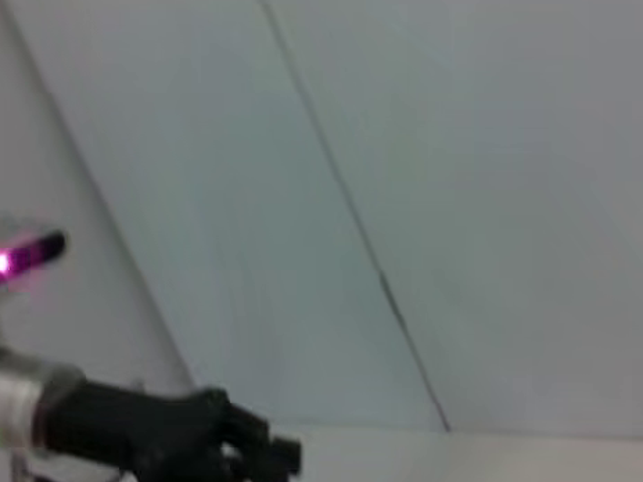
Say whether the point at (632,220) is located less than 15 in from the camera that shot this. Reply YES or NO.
NO

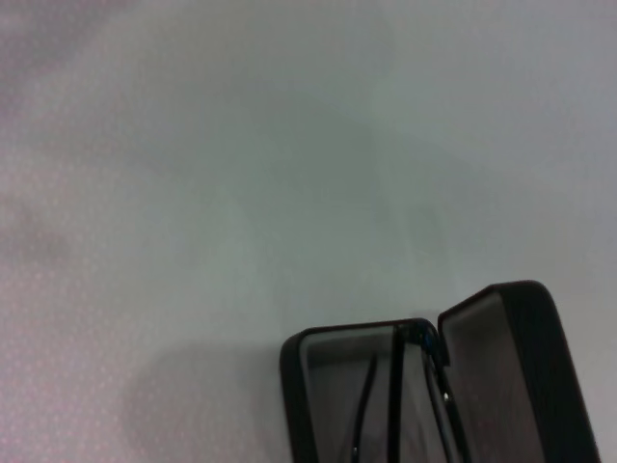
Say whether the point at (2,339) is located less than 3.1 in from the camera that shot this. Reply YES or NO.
NO

